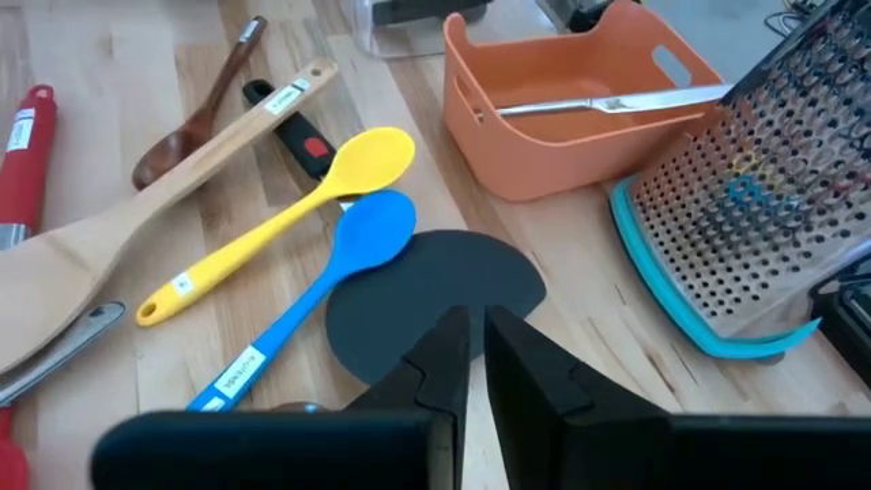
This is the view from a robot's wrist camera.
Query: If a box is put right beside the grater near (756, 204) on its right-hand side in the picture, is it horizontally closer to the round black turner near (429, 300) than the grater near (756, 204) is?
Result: no
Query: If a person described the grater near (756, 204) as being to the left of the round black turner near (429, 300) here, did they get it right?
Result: no
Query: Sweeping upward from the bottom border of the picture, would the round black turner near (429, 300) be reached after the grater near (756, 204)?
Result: no
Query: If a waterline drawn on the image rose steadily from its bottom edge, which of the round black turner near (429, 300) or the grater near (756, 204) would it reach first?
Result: the round black turner
